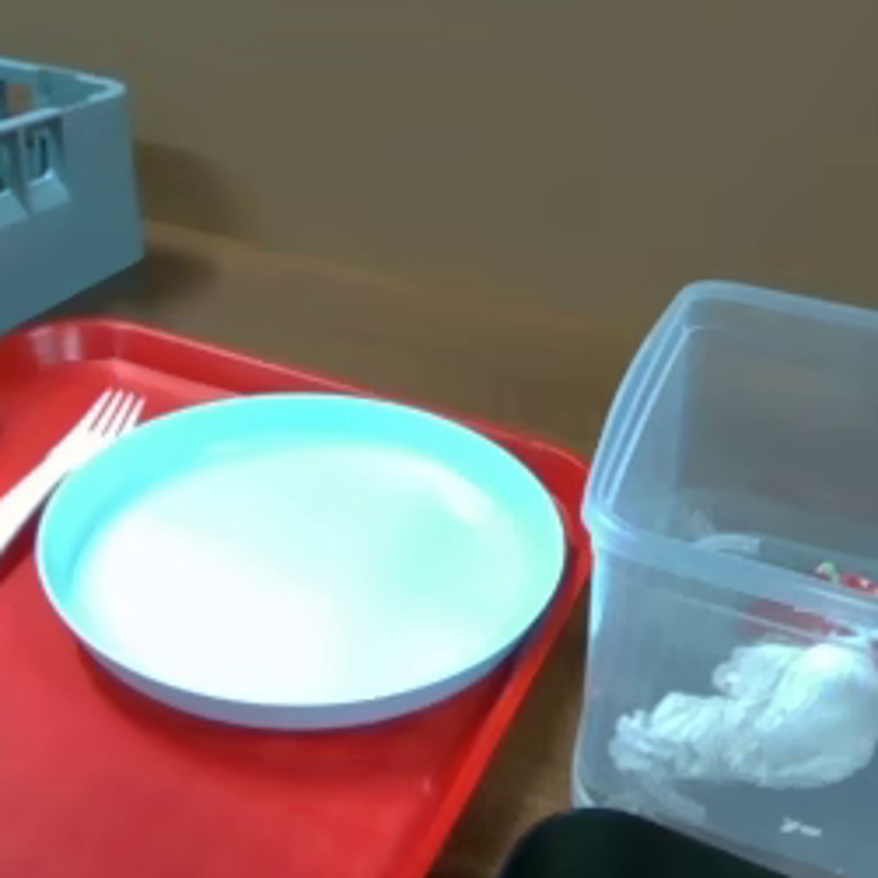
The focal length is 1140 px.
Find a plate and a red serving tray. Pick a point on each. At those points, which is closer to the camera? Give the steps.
Plate: pixel (302, 543), depth ~ 42.0 cm
Red serving tray: pixel (155, 830), depth ~ 30.2 cm
Depths: 30.2 < 42.0
Closer: red serving tray
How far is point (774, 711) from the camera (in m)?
0.290
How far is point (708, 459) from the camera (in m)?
0.442
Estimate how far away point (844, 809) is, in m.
0.292
